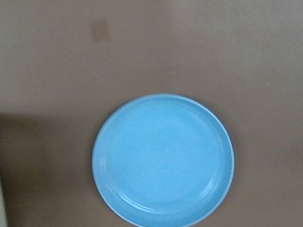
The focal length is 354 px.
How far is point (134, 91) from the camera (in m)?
0.50
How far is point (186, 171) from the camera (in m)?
0.51
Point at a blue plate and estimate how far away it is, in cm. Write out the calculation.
Pixel: (162, 162)
Opposite edges: (92, 162), (235, 162)
Apparent size = 235 − 92 = 143 px
Physical size ≈ 20.2 cm
Depth = focal length × physical size ÷ apparent size = 354 × 20.2 ÷ 143 = 50.0 cm
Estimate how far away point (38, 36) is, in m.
0.49
